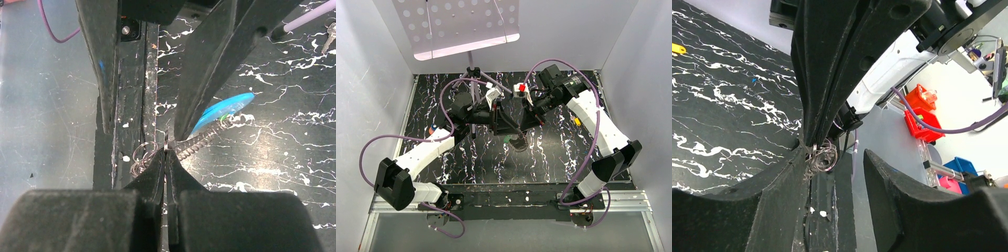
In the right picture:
- Depth-wise, which is further back, the surface at (801, 58) or the surface at (986, 163)? Reply in plain English.
- Farther: the surface at (986, 163)
- Report the depth value at the surface at (945, 102). Use m. Reply in plain English.
- I'd say 2.57 m.
- Find the distance between the surface at (945, 102) and the surface at (858, 231). Use m. Reply in plain English.
- Somewhere around 2.54 m.
